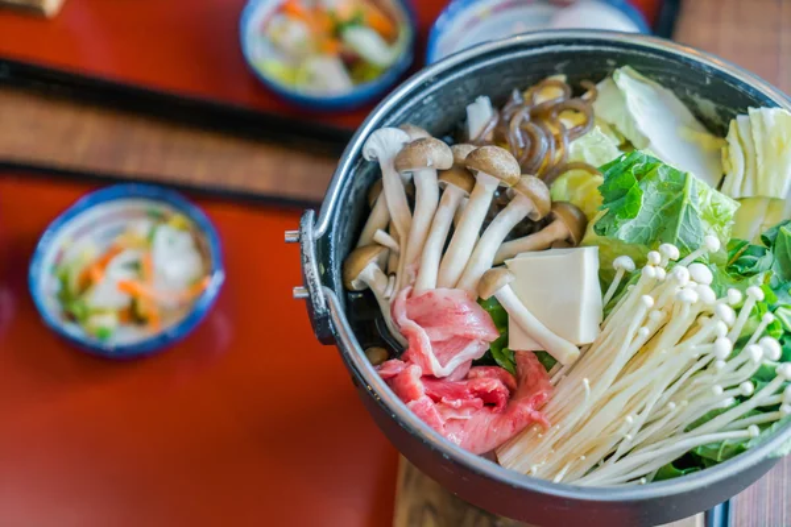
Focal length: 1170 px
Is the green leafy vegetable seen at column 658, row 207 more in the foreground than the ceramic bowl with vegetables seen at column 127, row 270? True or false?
true

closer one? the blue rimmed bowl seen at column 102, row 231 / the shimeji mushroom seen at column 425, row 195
shimeji mushroom

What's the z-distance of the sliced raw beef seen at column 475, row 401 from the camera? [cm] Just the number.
44.2

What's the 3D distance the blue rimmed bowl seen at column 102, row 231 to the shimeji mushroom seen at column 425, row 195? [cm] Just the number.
22.7

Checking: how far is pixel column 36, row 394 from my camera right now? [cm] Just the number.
59.0

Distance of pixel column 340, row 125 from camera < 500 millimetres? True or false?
false

